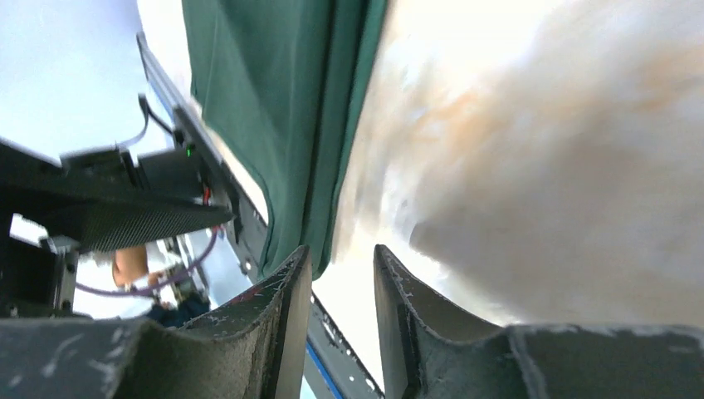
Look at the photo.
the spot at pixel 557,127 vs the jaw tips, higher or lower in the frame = Higher.
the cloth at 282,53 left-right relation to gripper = Left.
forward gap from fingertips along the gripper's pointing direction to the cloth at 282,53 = 9 centimeters.
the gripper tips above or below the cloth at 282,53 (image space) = Below.
